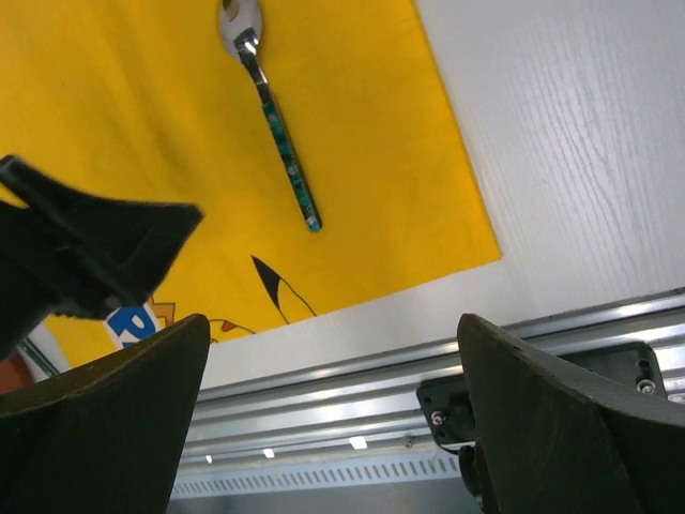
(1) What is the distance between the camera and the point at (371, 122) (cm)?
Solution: It's about 33.3cm away.
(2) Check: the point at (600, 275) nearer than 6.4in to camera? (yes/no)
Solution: no
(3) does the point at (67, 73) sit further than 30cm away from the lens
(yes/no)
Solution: yes
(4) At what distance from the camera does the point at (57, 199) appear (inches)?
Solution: The depth is 8.3in.
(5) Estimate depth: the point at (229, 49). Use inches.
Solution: Estimated at 13.3in.
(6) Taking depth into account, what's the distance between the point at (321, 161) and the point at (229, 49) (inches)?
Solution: About 4.6in, straight-line.
